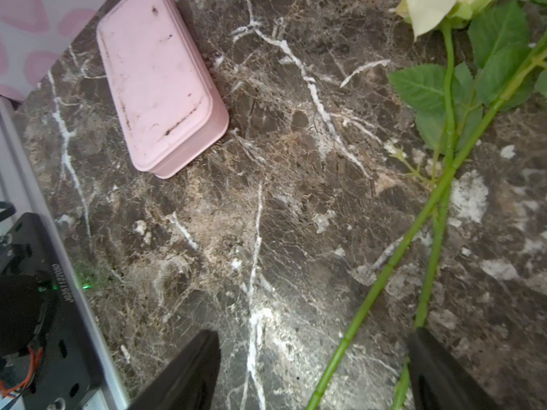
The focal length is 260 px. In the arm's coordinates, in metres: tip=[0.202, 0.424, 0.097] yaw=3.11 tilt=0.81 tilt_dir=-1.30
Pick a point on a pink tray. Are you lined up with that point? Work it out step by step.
Pink tray: at (171, 109)
Going straight down, the gripper lands at: (349, 317)
Error right in the picture ~ -0.140 m
Error up in the picture ~ 0.149 m
Picture right, in the arm's axes = (cos(yaw), sin(yaw)) = (cos(3.11), sin(3.11)) = (-1.000, 0.032)
Picture up, in the arm's axes = (-sin(yaw), cos(yaw)) = (-0.032, -1.000)
Move = error right * picture right + error up * picture up = -0.140 * (-1.000, 0.032) + 0.149 * (-0.032, -1.000) = (0.135, -0.153) m
New position = tip + move = (0.202, 0.424) + (0.135, -0.153) = (0.337, 0.271) m
Distance to move = sqrt(0.135**2 + (-0.153)**2) = 0.204 m
Lined up (within 0.02 m)? 0.204 >= 0.02, so no
